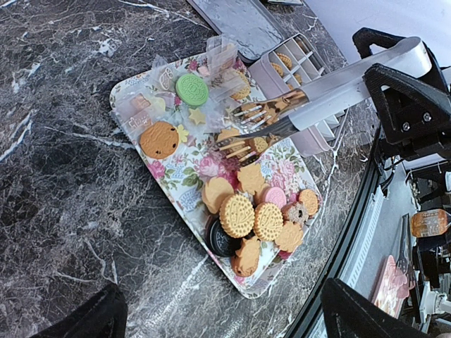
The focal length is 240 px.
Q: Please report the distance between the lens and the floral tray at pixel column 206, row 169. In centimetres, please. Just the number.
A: 28.0
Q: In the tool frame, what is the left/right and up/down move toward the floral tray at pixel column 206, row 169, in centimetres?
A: 1.9 to the left, then 2.6 down
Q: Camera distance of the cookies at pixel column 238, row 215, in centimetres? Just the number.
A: 25.7
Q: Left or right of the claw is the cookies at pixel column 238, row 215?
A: right
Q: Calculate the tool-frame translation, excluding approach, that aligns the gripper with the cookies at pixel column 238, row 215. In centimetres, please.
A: 1.7 to the right, then 6.2 down
